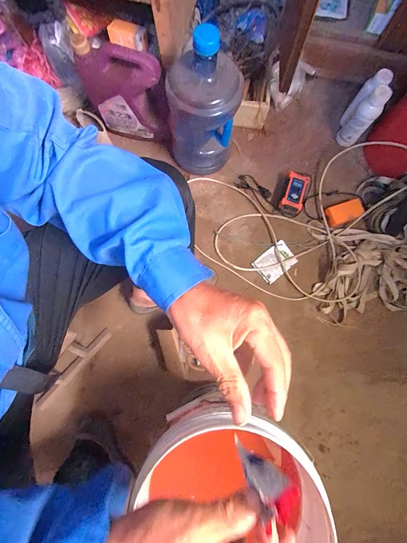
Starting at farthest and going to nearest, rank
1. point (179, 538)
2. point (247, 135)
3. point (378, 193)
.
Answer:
point (247, 135) > point (378, 193) > point (179, 538)

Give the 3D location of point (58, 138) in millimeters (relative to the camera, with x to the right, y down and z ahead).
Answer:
(-151, -139, 250)

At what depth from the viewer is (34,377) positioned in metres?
0.355

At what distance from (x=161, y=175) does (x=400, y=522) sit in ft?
3.185

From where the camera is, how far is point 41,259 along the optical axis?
0.378m

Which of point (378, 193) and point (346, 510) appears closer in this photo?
point (346, 510)

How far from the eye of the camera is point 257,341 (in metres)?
0.218

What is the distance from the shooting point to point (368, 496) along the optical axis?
65.4cm

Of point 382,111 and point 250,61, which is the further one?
point 250,61

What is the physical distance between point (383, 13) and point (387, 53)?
5.22 inches

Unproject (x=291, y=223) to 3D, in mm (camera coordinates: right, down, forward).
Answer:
(288, -159, 816)

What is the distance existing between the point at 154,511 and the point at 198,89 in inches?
29.20

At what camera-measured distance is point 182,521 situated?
206mm

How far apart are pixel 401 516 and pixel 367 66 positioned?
1305 mm

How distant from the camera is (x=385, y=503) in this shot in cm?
64.3

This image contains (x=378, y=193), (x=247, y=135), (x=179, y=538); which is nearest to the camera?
(x=179, y=538)

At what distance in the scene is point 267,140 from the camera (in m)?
0.881

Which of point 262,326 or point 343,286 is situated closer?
point 262,326

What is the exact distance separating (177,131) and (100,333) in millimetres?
630

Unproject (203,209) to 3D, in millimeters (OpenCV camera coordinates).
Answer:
(-1, -209, 828)

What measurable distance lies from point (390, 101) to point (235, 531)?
95.8cm

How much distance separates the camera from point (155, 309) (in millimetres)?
709

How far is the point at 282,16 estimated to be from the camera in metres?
0.796
